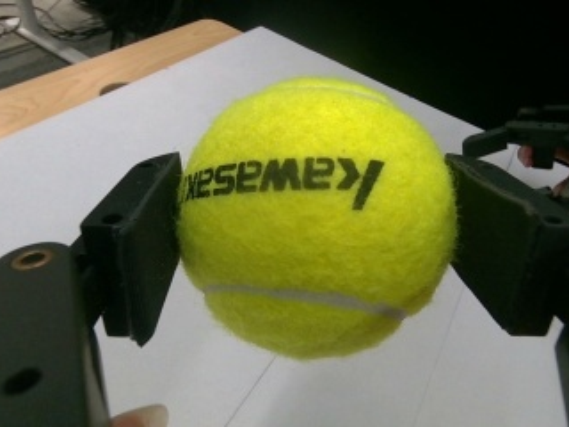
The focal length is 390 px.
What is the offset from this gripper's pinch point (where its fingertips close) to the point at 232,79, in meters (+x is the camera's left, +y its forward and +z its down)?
(0.069, 0.364, -0.160)

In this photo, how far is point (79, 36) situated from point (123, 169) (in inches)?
75.05

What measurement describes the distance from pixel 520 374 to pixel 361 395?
12.3 centimetres

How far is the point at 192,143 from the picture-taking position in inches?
14.82

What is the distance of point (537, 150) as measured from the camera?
0.356 metres

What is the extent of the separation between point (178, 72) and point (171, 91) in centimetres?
4.6

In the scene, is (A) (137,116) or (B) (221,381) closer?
(B) (221,381)

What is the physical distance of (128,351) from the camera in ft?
0.765

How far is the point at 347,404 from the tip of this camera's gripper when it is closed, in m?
0.180

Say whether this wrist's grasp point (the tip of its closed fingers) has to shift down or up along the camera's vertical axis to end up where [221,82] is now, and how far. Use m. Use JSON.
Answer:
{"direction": "up", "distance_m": 0.152}

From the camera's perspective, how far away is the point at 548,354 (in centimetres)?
28.6

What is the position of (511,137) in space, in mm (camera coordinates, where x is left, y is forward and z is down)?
(-211, 357, -71)

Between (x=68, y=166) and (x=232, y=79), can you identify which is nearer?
(x=68, y=166)

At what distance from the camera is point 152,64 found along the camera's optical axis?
1.665 ft

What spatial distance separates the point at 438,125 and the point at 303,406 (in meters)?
0.386

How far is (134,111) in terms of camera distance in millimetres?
397

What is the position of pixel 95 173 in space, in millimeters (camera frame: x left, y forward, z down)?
(161, 328, -34)

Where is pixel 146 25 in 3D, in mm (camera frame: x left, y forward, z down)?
(616, 1717, -838)

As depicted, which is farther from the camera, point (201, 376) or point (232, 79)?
point (232, 79)

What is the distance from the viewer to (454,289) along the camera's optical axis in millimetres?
313

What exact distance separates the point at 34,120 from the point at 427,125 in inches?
17.43

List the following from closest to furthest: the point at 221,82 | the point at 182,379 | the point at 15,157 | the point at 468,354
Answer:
the point at 182,379, the point at 468,354, the point at 15,157, the point at 221,82

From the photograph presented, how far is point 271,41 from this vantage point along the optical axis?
1.842 feet

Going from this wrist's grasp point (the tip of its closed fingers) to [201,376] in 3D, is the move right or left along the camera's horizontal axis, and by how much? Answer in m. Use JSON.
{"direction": "left", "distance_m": 0.055}

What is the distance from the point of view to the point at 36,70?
5.326ft

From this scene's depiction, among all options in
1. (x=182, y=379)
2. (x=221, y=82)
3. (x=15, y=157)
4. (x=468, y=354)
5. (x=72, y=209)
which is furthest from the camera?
(x=221, y=82)

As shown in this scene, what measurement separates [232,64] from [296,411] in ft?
1.365
